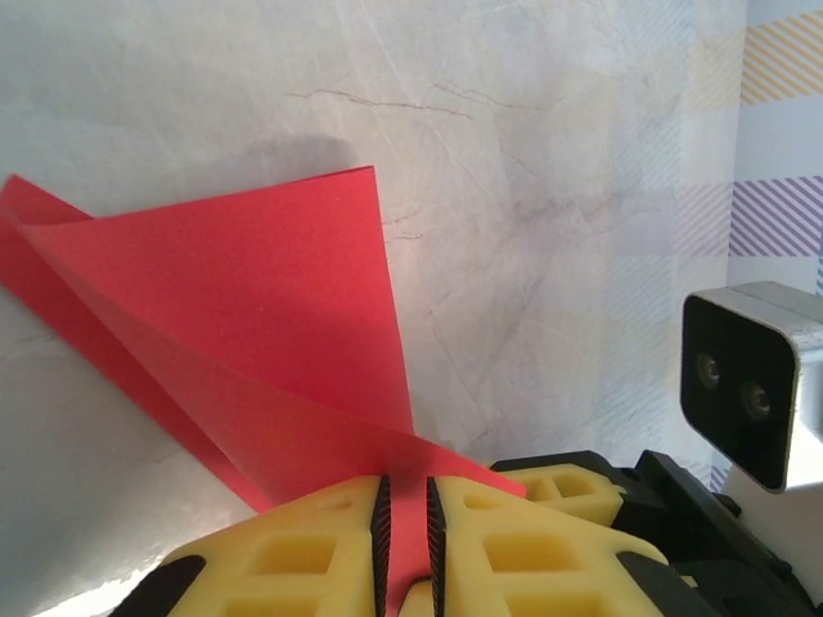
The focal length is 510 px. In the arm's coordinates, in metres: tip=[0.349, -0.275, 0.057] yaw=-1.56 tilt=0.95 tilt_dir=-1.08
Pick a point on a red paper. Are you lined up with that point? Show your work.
Red paper: at (235, 311)
Where the gripper would land if lowered vertically: (406, 500)
Error right in the picture ≈ -0.016 m
Error up in the picture ≈ 0.035 m
Picture right, in the arm's axes = (cos(yaw), sin(yaw)) = (cos(-1.56), sin(-1.56)) = (0.011, -1.000)
Picture up, in the arm's axes = (-sin(yaw), cos(yaw)) = (1.000, 0.011)
Move = error right · picture right + error up · picture up = -0.016 · (0.011, -1.000) + 0.035 · (1.000, 0.011) = (0.035, 0.016) m
New position = tip + move = (0.349, -0.275) + (0.035, 0.016) = (0.384, -0.259) m
Distance to move = √(0.035² + 0.016²) = 0.038 m
Lined up (within 0.02 m)? 0.038 ≥ 0.02, so no
